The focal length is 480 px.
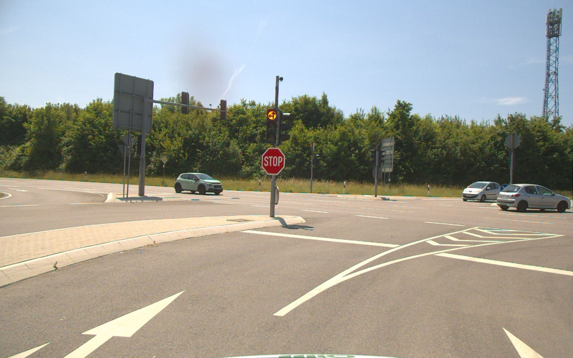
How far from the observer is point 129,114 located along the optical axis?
1092 inches

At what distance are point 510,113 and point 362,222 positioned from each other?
5274 centimetres

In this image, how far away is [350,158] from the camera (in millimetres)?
58242

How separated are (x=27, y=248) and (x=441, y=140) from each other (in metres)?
60.4

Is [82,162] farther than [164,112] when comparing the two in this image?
No

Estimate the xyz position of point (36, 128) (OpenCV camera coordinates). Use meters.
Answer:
(-35.81, -6.40, 67.87)

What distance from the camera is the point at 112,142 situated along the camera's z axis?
6251 cm

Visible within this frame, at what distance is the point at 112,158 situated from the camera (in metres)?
62.2

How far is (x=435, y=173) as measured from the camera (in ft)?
202

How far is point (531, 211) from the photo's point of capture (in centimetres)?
2500

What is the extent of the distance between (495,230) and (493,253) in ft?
19.9

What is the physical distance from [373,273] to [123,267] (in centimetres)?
409

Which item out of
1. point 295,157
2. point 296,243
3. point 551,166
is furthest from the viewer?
point 551,166

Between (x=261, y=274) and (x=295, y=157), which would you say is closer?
(x=261, y=274)

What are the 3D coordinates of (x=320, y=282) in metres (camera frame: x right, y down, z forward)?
(0.43, 1.49, 7.10)

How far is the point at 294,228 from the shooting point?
14.6 meters

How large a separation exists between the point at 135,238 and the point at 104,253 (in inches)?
51.1

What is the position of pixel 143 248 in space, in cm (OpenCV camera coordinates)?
(-298, 141, 975)

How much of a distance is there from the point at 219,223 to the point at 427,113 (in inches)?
2342

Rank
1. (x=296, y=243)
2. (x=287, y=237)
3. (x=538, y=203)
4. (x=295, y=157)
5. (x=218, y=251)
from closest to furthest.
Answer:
(x=218, y=251) → (x=296, y=243) → (x=287, y=237) → (x=538, y=203) → (x=295, y=157)

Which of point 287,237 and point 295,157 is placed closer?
point 287,237

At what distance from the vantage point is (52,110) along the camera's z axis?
220ft

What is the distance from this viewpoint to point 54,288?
6.41 m
